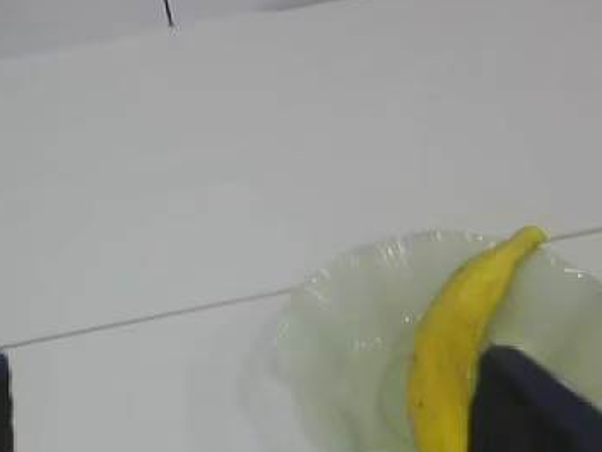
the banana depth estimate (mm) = 533
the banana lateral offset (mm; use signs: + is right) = 137
